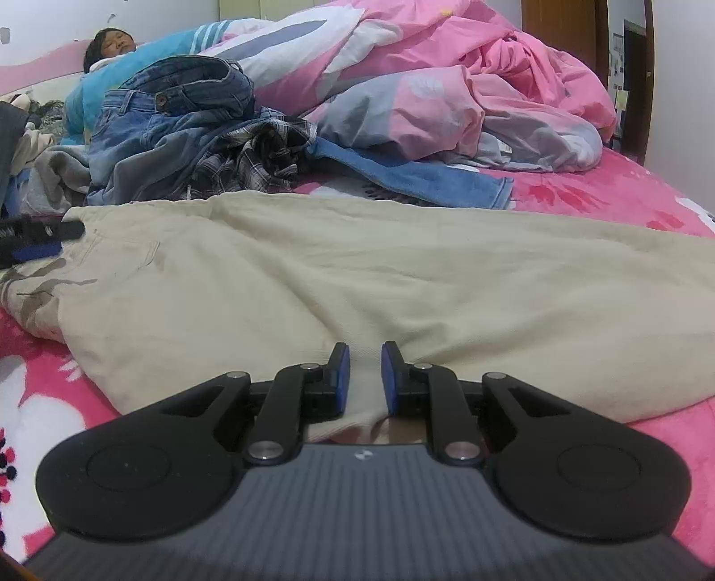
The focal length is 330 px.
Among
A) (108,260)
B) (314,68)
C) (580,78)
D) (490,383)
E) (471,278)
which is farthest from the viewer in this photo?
(580,78)

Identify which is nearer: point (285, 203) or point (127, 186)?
point (285, 203)

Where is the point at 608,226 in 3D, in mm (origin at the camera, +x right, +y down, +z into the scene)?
(229, -48, 245)

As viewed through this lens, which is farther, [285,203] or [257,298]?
[285,203]

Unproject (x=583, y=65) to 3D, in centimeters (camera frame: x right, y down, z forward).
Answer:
(61.5, -59.1, 63.0)

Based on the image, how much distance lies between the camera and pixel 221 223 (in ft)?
0.96

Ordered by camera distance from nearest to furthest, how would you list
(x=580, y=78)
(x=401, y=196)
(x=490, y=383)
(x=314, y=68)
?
1. (x=490, y=383)
2. (x=401, y=196)
3. (x=314, y=68)
4. (x=580, y=78)

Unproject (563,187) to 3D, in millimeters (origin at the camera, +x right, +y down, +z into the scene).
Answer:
(287, -128, 402)

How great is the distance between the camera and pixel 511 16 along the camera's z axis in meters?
1.59

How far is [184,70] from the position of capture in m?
0.39

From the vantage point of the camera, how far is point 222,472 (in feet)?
0.15

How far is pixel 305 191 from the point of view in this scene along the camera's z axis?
0.41 m

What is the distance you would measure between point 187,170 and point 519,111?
0.52 meters

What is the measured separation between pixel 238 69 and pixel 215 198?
20.7cm

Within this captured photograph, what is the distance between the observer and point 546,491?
1.62 inches

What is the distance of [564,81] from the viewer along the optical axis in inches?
25.68

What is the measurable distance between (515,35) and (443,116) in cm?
57.7

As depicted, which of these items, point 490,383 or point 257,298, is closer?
point 490,383

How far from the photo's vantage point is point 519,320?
0.518 ft

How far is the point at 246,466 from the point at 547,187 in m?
0.48

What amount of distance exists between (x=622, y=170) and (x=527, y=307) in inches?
24.72

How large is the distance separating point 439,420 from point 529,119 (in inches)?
21.19

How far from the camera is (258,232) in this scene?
0.27 meters
